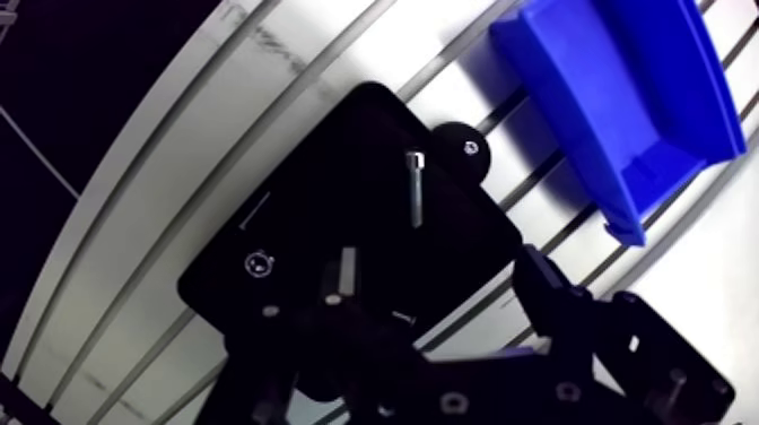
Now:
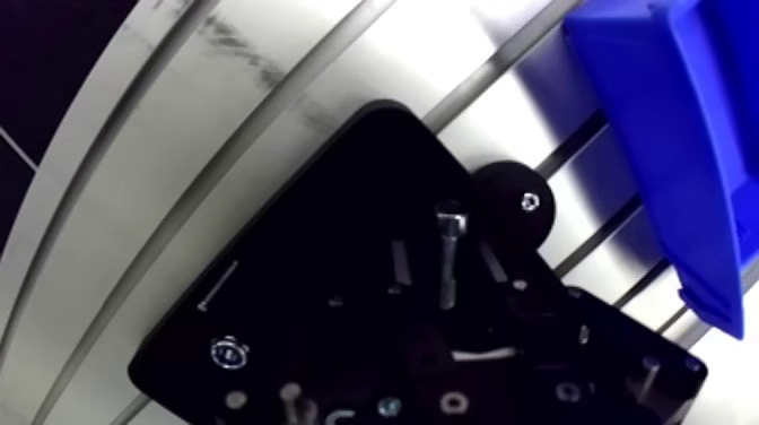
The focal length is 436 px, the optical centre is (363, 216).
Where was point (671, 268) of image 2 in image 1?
[598, 211]
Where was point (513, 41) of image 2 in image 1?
[456, 42]
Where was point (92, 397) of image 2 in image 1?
[136, 324]
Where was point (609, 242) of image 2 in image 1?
[540, 186]
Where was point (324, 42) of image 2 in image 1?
[333, 44]
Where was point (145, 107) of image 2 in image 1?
[211, 85]
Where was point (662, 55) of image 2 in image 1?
[532, 38]
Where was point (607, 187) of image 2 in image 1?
[533, 142]
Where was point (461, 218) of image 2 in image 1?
[420, 155]
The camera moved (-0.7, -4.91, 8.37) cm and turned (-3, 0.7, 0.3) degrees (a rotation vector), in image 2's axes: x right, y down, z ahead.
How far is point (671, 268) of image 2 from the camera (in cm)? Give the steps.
Match in image 1: (598, 211)
Lens distortion: too large to triangulate
Depth ≈ 20.2 cm
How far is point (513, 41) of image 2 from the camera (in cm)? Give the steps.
Match in image 1: (456, 42)
Lens distortion: too large to triangulate
Depth ≈ 16.0 cm
